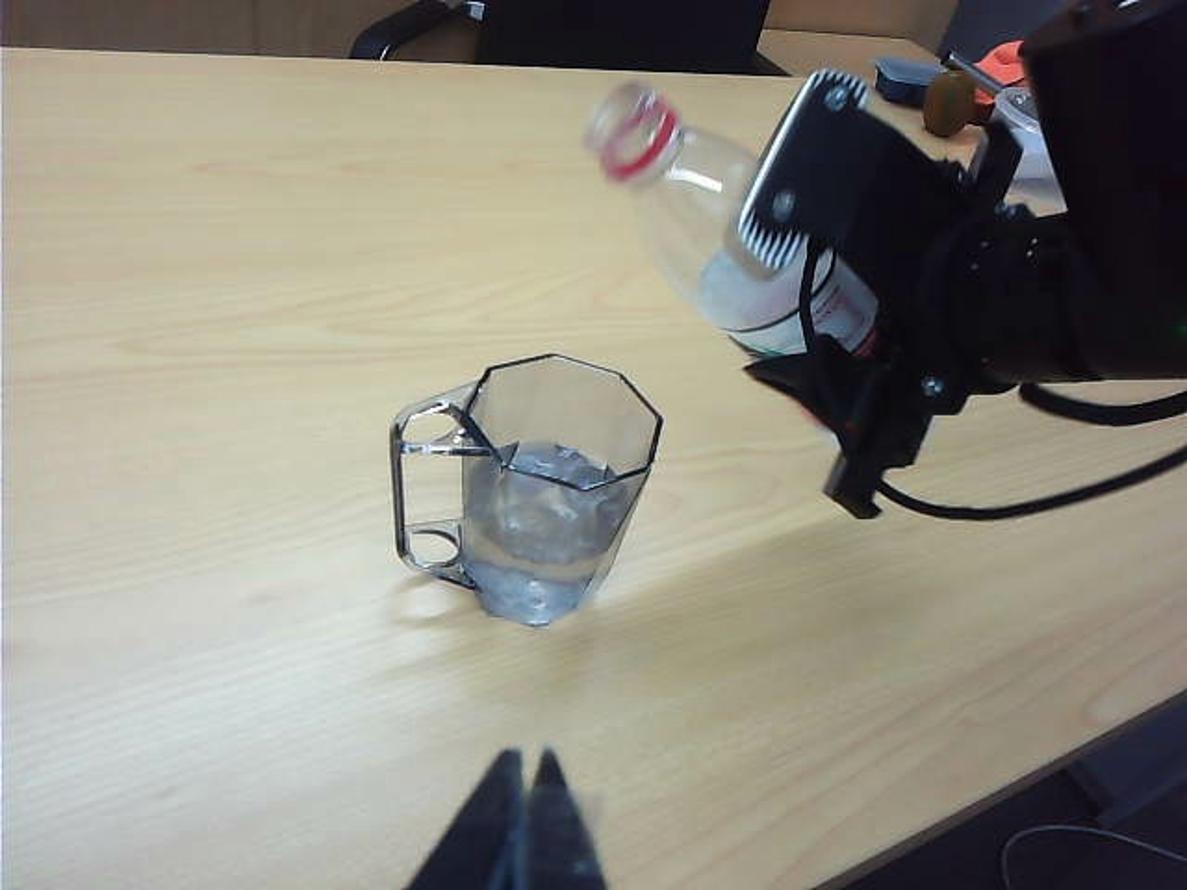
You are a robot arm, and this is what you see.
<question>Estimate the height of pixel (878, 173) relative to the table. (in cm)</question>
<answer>21.4</answer>
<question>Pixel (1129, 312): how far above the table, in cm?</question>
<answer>21.6</answer>
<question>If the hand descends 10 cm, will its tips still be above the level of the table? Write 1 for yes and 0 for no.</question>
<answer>1</answer>
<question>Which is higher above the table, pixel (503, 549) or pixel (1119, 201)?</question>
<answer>pixel (1119, 201)</answer>
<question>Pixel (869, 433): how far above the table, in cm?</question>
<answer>13.4</answer>
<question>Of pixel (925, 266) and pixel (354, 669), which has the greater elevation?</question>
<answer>pixel (925, 266)</answer>
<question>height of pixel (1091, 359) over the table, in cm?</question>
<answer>19.6</answer>
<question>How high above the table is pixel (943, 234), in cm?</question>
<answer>19.9</answer>
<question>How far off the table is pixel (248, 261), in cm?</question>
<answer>0.0</answer>
